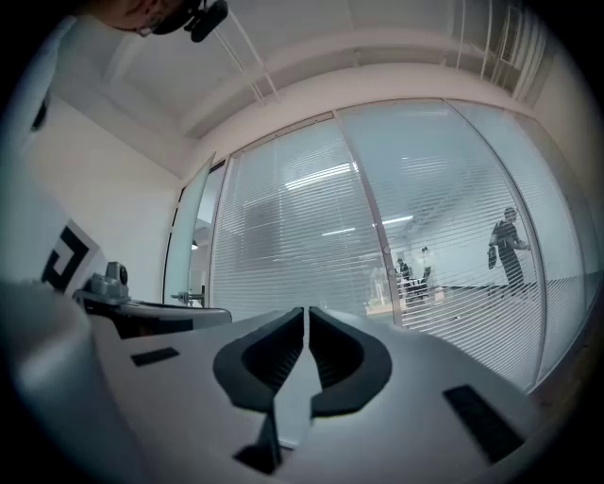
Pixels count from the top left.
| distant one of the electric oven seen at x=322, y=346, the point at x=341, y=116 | Not found |
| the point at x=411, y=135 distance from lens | 27.8 inches |
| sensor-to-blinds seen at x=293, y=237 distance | 31.5 inches |
